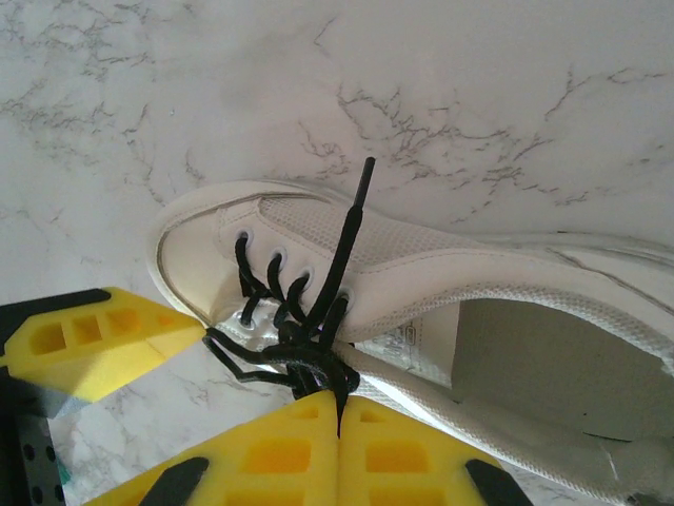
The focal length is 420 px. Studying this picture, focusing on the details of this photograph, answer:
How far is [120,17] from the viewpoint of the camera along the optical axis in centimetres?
24.1

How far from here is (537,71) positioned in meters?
0.153

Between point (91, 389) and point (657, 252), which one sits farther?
point (91, 389)

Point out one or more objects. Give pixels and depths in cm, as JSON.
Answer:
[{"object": "tangled knot", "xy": [300, 353], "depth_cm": 11.8}]

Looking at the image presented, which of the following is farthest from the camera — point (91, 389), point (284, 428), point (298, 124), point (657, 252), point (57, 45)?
point (57, 45)

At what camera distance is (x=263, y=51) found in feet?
0.665

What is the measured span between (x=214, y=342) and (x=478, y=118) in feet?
0.479

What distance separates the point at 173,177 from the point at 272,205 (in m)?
0.115

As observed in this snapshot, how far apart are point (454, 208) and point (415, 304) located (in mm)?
74

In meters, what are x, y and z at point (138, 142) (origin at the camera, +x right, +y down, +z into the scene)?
(-0.121, -0.069, 0.252)

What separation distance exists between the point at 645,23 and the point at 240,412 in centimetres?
26.3

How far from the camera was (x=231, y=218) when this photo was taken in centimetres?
16.5

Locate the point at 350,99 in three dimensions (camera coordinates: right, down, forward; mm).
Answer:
(6, -71, 187)

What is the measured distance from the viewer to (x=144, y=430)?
0.300 meters

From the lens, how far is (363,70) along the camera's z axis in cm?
18.2

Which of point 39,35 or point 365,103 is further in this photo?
point 39,35

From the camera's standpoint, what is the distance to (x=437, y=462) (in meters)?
0.064

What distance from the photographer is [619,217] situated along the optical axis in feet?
0.489
